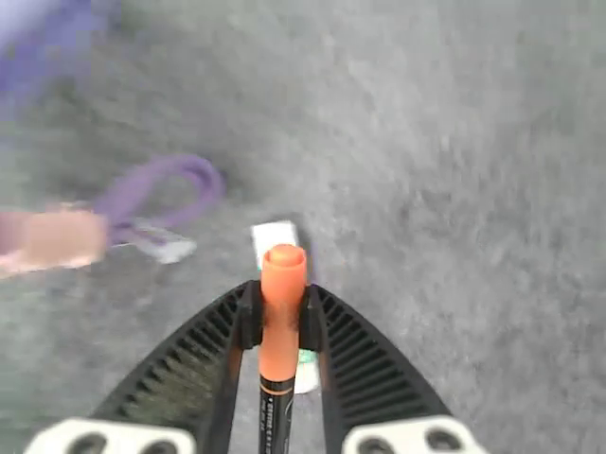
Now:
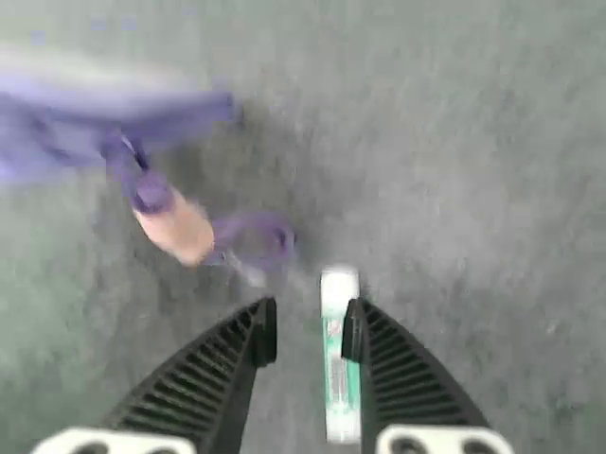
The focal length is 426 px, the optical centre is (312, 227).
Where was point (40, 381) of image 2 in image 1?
out of view
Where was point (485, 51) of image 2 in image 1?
out of view
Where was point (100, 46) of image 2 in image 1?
out of view
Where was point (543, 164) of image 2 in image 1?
[494, 79]
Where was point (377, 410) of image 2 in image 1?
on the gripper
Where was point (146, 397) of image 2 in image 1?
on the gripper
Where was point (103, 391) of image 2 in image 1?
[58, 379]
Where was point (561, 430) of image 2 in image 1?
[507, 360]
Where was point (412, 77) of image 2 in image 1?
out of view
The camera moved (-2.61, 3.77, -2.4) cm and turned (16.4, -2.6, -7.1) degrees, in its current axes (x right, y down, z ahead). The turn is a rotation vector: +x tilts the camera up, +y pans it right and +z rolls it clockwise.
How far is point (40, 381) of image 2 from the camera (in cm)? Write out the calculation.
Same point in image 1: out of view, so can't triangulate
Depth by eye ≈ 22.5 cm
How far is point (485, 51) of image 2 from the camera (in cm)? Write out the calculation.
Same point in image 1: out of view, so can't triangulate
Depth by eye ≈ 27.7 cm
